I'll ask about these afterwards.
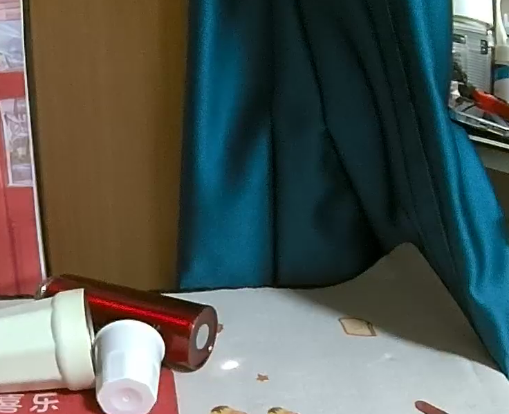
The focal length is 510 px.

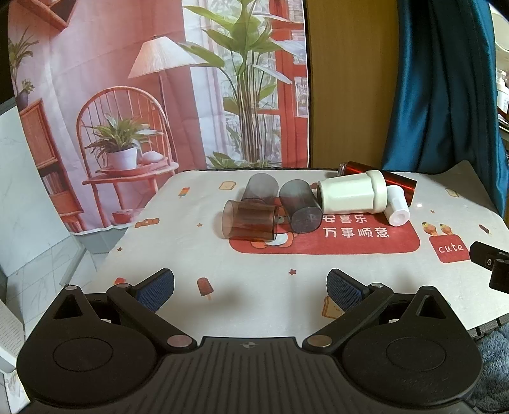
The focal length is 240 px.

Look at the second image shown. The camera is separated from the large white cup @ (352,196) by 431mm.
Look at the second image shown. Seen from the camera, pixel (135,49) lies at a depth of 582mm.
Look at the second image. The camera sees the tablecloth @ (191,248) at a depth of 432mm.
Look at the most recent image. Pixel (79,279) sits 1024mm from the camera.
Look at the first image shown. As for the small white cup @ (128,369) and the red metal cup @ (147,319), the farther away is the red metal cup.
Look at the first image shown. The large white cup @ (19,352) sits 383mm from the camera.
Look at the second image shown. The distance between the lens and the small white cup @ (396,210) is 400mm.
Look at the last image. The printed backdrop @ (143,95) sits 690mm from the camera.
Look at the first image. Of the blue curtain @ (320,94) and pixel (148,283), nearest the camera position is the blue curtain @ (320,94).
